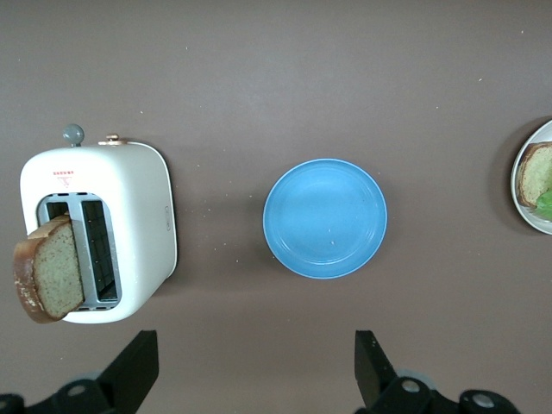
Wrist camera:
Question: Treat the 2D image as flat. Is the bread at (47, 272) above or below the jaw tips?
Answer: above

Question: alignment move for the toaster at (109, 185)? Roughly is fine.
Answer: 19 centimetres to the left, then 7 centimetres up

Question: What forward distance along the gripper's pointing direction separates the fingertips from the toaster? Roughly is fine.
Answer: approx. 23 centimetres

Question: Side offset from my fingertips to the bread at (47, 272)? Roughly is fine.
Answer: 24 centimetres to the left

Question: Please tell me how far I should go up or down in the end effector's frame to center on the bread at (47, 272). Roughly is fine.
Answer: 2 centimetres down

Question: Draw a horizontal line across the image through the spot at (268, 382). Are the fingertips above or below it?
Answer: above

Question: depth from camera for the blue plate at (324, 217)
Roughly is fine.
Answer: approx. 55 centimetres

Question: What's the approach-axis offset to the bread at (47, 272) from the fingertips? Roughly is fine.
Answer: approx. 19 centimetres

